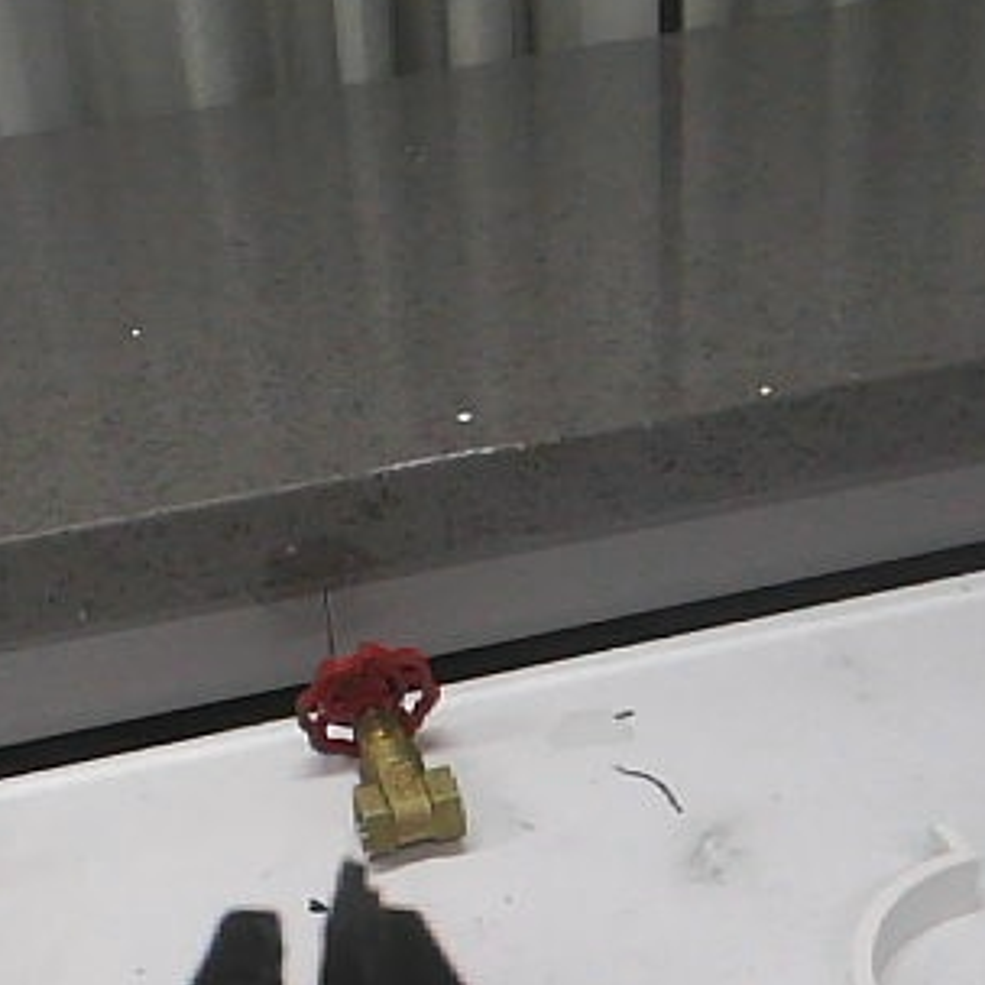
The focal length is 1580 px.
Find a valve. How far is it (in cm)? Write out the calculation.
Position in the image: (367, 701)
Endpoints: (357, 648), (398, 848)
Size in pixels = sqrt((398 - 357)^2 + (848 - 648)^2) = 204 px
True size ≈ 7.3 cm
Distance = focal length * true size / size in pixels = 1580 * 7.3 / 204 = 56.5 cm
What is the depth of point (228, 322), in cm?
71.6
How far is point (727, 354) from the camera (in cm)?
61.7
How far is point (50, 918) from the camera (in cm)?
52.3
